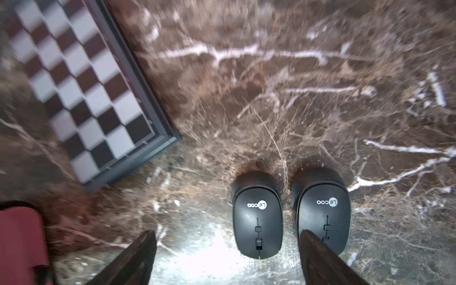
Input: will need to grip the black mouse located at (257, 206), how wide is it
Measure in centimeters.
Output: 5.5
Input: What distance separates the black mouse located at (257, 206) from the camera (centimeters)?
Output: 17.9
